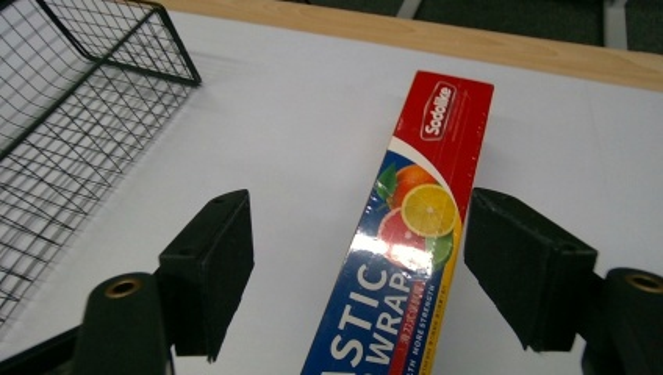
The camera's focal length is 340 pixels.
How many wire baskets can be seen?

One wire basket.

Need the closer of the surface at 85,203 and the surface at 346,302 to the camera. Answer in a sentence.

In the comparison between the surface at 85,203 and the surface at 346,302, the closer to the camera is the surface at 346,302.

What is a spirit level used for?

A spirit level is used to check whether a surface is perfectly horizontal or vertical.

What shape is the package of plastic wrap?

It is a long, narrow rectangular box.

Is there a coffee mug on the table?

No, there isn't.

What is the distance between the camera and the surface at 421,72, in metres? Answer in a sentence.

The surface at 421,72 lies at roughly 0.230 m from the camera.

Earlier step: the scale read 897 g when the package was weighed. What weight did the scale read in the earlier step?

The scale read 897 g.

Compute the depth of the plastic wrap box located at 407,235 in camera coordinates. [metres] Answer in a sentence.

Relative to the camera, the plastic wrap box located at 407,235 sits at a depth of 0.173 m.

